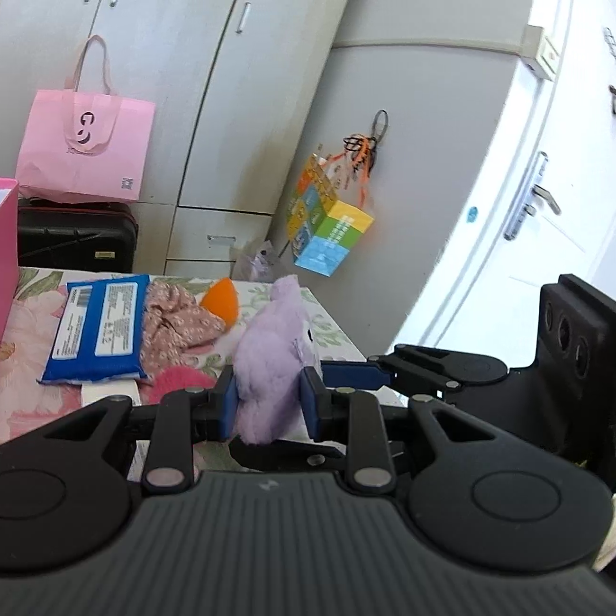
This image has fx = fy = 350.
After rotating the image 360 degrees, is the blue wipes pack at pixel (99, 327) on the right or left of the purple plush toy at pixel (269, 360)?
left
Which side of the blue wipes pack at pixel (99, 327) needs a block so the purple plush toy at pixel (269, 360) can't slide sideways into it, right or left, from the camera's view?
right
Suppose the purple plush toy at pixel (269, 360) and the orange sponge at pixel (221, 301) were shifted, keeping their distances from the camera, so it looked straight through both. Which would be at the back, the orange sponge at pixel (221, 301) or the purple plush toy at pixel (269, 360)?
the orange sponge
